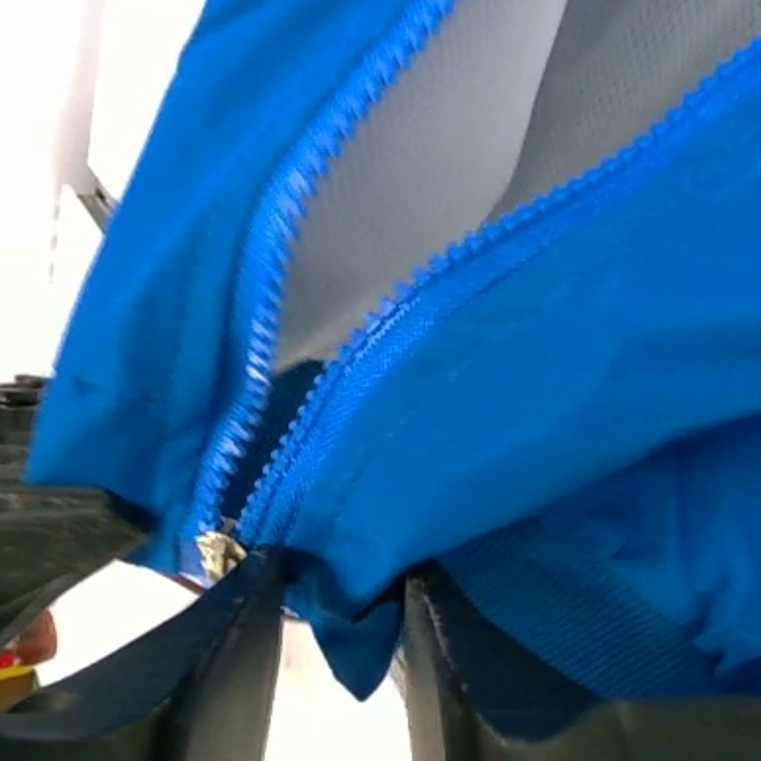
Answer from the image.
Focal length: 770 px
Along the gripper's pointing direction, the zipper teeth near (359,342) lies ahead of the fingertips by 12 mm.
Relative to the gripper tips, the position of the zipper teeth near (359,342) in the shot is higher.
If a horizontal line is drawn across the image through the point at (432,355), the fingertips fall below it.
